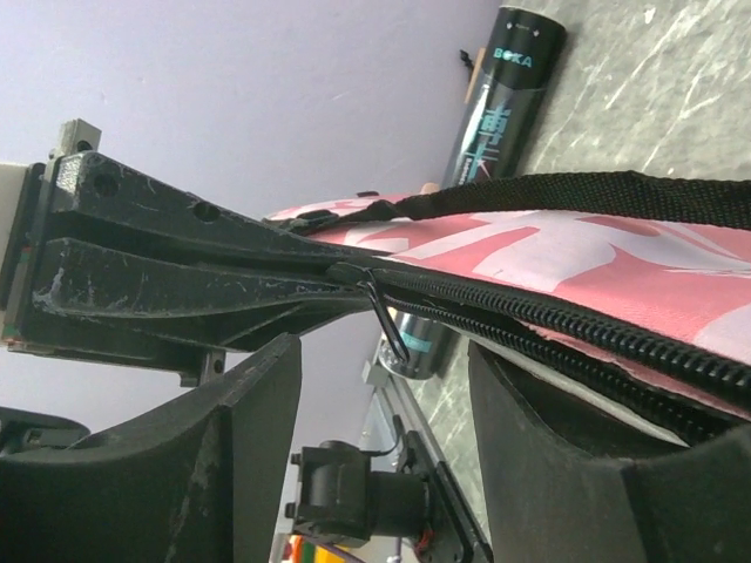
1. In a straight line, how far is the black strap from the fingertips?
About 9.1 cm straight-line.
